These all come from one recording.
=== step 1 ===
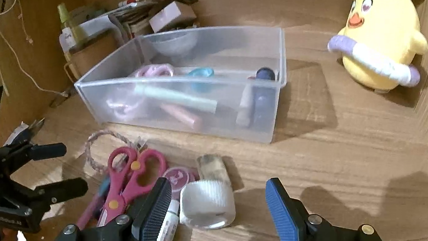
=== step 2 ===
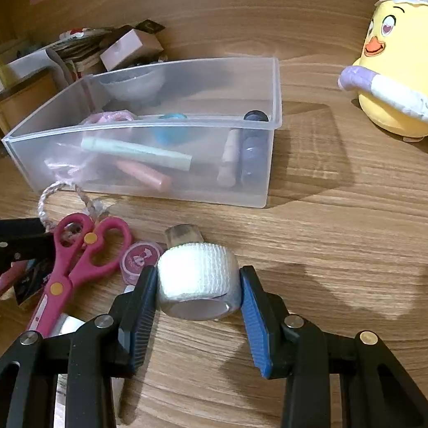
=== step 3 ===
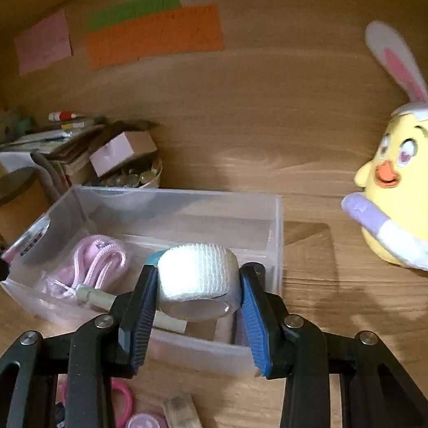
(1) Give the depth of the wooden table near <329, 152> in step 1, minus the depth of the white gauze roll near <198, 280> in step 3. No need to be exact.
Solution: 7 centimeters
